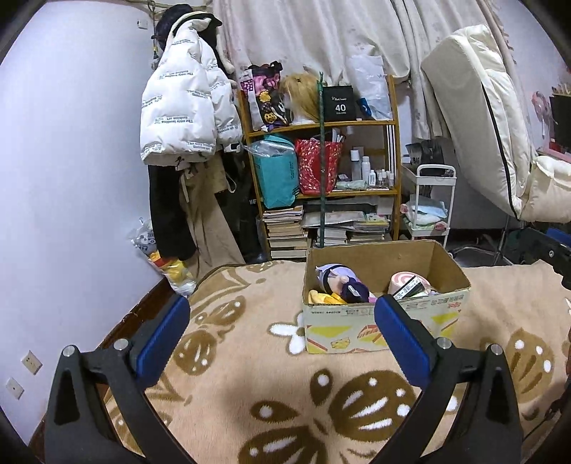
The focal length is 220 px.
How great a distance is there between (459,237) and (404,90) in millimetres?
996

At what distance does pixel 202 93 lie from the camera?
66.2 cm

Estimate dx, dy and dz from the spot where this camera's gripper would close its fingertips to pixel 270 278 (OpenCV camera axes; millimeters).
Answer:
(-28, 69, 364)

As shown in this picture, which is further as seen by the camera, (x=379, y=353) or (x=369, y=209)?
(x=369, y=209)

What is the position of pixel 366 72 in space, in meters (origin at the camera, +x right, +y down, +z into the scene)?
(0.369, -0.701, 0.725)

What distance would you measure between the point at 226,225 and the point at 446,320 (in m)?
0.97

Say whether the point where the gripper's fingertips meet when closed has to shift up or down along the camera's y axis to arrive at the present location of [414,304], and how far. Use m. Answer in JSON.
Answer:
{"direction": "down", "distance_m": 0.055}

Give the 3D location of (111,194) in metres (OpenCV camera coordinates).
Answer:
(-0.823, -0.185, 0.812)

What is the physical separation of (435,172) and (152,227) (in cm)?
131.0

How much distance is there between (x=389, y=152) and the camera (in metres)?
1.02

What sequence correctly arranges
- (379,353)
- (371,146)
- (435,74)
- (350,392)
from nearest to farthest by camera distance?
(350,392) < (379,353) < (435,74) < (371,146)

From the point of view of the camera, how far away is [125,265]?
90.0cm

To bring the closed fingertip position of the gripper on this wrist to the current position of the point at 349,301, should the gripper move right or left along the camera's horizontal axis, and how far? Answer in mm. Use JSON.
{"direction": "right", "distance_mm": 87}

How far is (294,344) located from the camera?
0.32 metres

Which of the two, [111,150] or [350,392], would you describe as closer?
[350,392]

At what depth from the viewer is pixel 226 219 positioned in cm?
113.2

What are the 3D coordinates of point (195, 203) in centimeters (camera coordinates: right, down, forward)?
(-40.3, -13.6, 96.3)

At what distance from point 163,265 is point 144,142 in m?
0.62

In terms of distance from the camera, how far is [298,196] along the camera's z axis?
102.0cm

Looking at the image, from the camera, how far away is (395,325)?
0.08 m

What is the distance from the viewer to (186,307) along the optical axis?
3.84 inches

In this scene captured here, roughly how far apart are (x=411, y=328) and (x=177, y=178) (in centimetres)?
99.5

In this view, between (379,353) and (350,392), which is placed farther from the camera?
(379,353)

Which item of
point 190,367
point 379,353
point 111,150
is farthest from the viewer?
point 111,150

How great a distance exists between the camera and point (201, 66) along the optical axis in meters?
0.66

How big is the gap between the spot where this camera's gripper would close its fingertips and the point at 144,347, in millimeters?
86

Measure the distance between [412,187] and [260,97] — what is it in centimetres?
83.1
